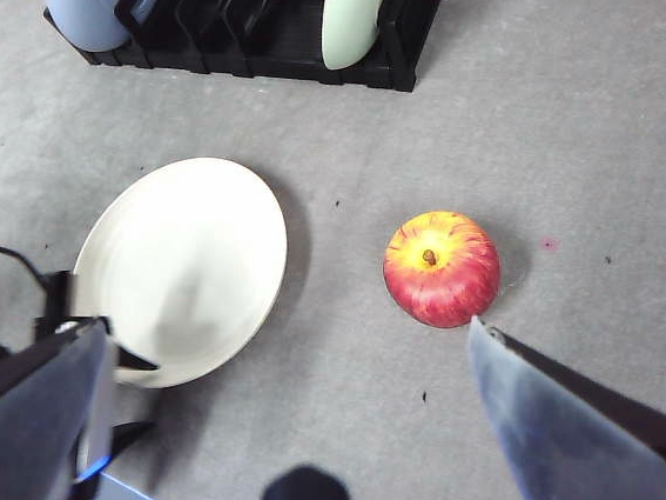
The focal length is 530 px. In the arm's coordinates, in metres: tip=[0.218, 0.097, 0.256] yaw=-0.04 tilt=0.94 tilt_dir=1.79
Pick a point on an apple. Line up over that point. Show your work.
Apple: at (443, 272)
Where the gripper would land: (422, 458)
Gap right in the image ≈ 0.031 m
Gap up in the image ≈ 0.094 m
Image right, in the arm's axes = (cos(yaw), sin(yaw)) = (cos(-0.04), sin(-0.04)) = (0.999, -0.040)
Image up, in the arm's axes = (-sin(yaw), cos(yaw)) = (0.040, 0.999)
Move = gap right * image right + gap up * image up = 0.031 * (0.999, -0.040) + 0.094 * (0.040, 0.999) = (0.035, 0.093) m
Goal = tip + move = (0.218, 0.097) + (0.035, 0.093) = (0.253, 0.190) m
Distance to move = sqrt(0.035^2 + 0.093^2) = 0.099 m
Lined up to begin with (within 0.02 m)? 0.099 >= 0.02, so no
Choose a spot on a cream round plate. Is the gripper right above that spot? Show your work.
Cream round plate: at (181, 260)
Where the gripper would land: (422, 458)
Gap right in the image ≈ -0.191 m
Gap up in the image ≈ 0.166 m
Image right, in the arm's axes = (cos(yaw), sin(yaw)) = (cos(-0.04), sin(-0.04)) = (0.999, -0.040)
Image up, in the arm's axes = (-sin(yaw), cos(yaw)) = (0.040, 0.999)
Move = gap right * image right + gap up * image up = -0.191 * (0.999, -0.040) + 0.166 * (0.040, 0.999) = (-0.184, 0.173) m
Goal = tip + move = (0.218, 0.097) + (-0.184, 0.173) = (0.034, 0.270) m
Distance to move = sqrt((-0.184)^2 + 0.173^2) = 0.253 m
Lined up (within 0.02 m)? 0.253 >= 0.02, so no
